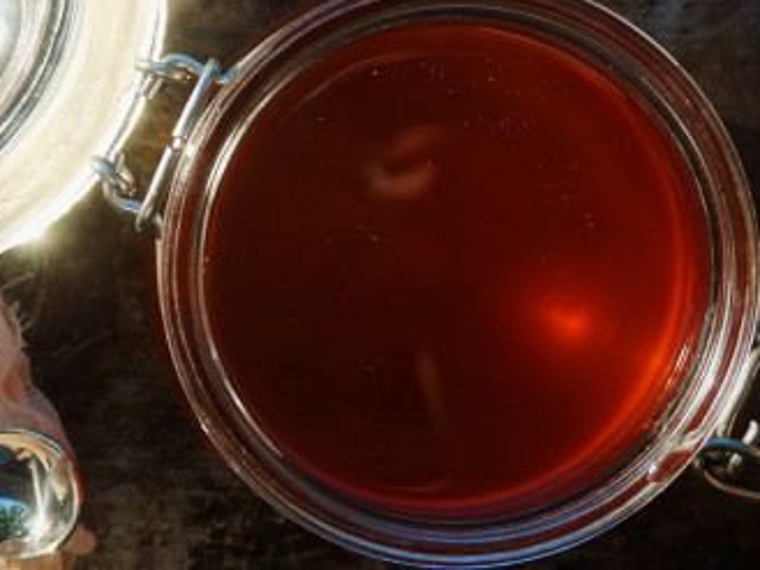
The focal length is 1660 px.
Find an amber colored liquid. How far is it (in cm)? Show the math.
Pixel: (453, 273)
Edge pixels: (213, 204), (684, 342)
Size in pixels = √((684 − 213)² + (342 − 204)²) = 491 px
Real size ≈ 9.1 cm
Depth = focal length × real size / size in pixels = 1660 × 9.1 / 491 = 30.8 cm
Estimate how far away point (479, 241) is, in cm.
30.4
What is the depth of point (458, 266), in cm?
30.5
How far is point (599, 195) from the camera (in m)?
0.304
